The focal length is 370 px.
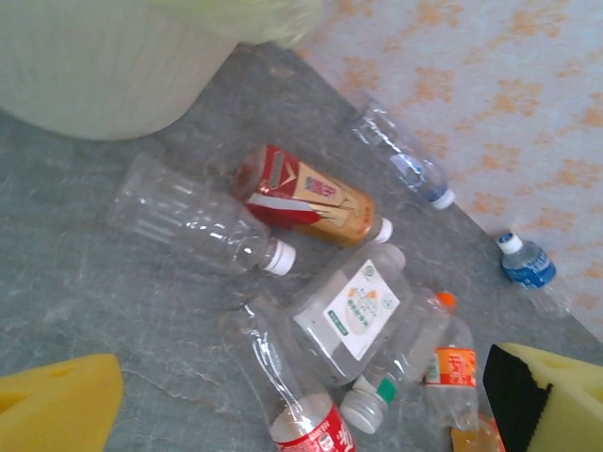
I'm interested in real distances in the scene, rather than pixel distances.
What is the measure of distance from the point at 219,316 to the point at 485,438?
0.34 metres

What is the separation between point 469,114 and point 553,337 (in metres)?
0.45

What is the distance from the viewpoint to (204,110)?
391mm

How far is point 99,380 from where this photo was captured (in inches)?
3.42

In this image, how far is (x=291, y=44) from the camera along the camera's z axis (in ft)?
0.78

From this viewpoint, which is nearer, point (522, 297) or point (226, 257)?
point (226, 257)

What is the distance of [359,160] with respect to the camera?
49.7cm

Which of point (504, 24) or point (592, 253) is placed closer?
point (504, 24)

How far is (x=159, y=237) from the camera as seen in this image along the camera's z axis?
0.30 m

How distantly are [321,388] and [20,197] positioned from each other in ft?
0.95

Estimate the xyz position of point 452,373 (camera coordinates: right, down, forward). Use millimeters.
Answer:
(178, 167, 420)

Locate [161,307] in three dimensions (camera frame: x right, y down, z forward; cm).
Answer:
(-11.7, 7.0, 31.9)

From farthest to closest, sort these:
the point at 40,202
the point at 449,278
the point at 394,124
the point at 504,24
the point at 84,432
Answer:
the point at 449,278, the point at 394,124, the point at 504,24, the point at 40,202, the point at 84,432

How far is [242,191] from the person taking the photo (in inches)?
13.99

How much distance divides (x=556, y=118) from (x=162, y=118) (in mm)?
438

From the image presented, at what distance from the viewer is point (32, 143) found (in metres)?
0.30

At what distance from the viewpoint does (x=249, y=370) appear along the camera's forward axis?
12.28 inches

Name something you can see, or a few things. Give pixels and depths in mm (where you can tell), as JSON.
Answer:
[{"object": "red-and-gold bottle", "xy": [306, 200], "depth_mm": 350}, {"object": "clear bottle", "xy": [193, 221]}]
